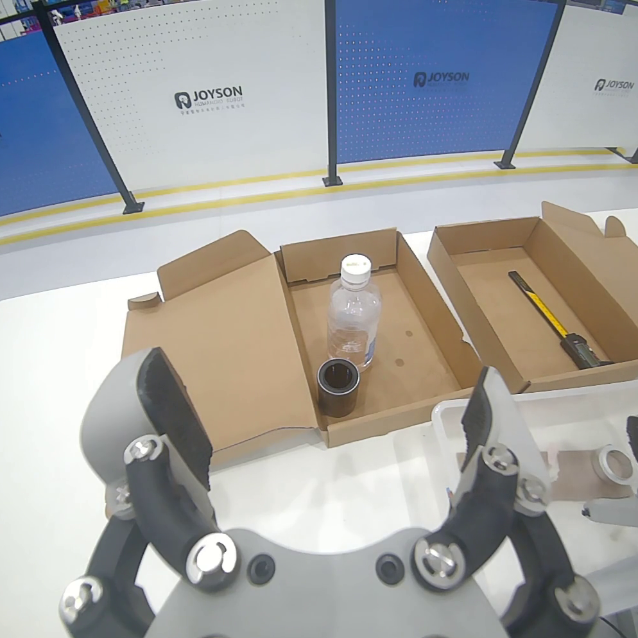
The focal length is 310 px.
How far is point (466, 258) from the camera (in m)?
0.580
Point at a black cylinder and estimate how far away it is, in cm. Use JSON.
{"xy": [339, 377], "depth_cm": 38.3}
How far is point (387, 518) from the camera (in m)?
0.347
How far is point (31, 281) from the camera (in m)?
1.811
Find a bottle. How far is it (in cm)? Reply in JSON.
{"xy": [353, 316], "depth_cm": 34.0}
